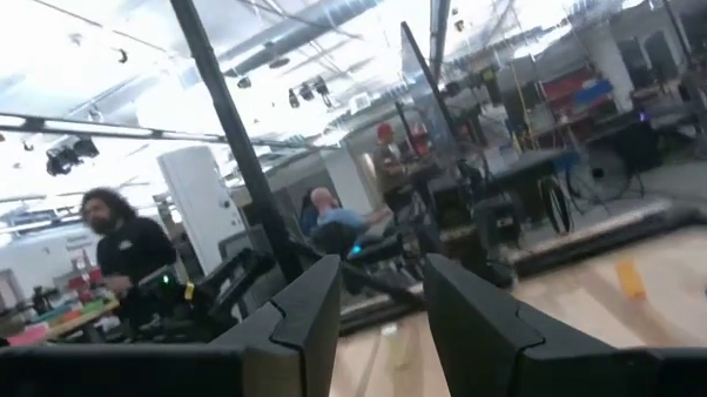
Tell me whether the surface at (614, 134) is closer to the camera than the surface at (60, 78). (Y/N)
N.

What's the depth of the surface at (172, 152) in this frame, in metres?
4.04 metres.

How far into the scene is the surface at (109, 49), counting from the camera, in metres?
3.49 metres.

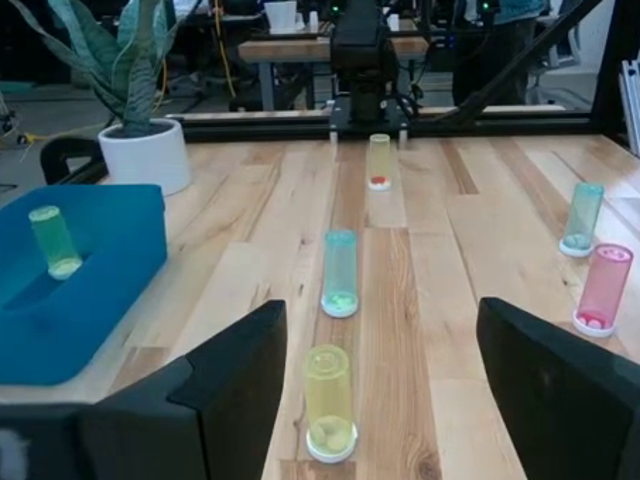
Tell me whether the surface at (317, 316) is closer to the camera than the surface at (283, 401). (Y/N)
N.

What's the depth of the surface at (201, 283) in this frame, in metres?
0.40 metres.

How far into the scene is the surface at (174, 137), counting from the camera, in metres?
0.57 metres.

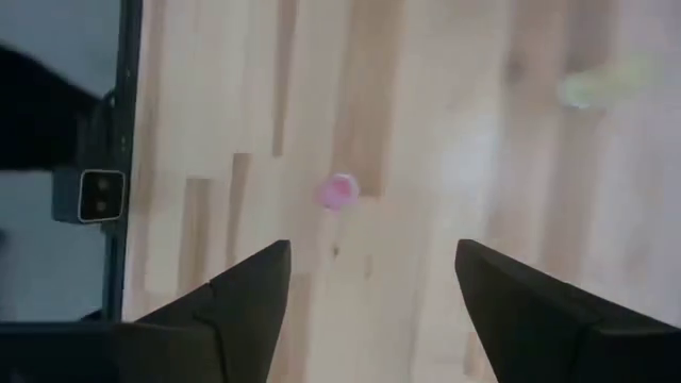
What's the depth of the surface at (259, 153) in this frame, in metres?
0.31 metres.

How far into the scene is the surface at (550, 29), counting from the camera, in metres?
0.28 metres.

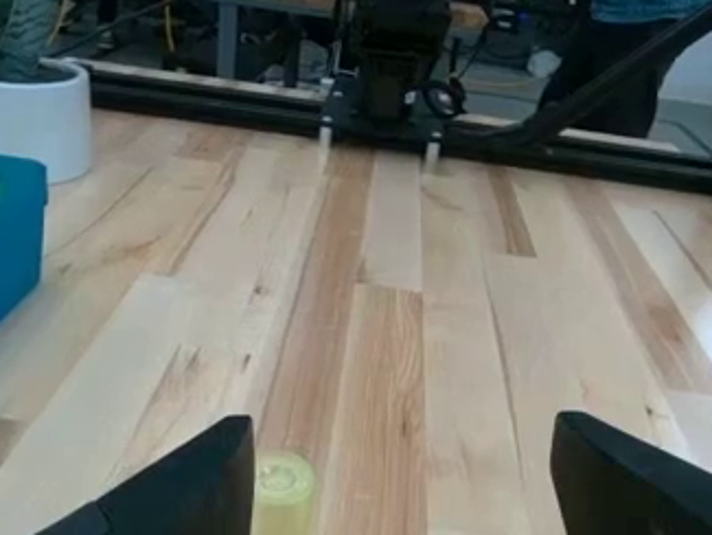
What's the depth of the surface at (695, 169) in this frame, in metres?
0.76 metres.

How far into the scene is the surface at (217, 520), counting from the camera, in metres?
0.08 metres.

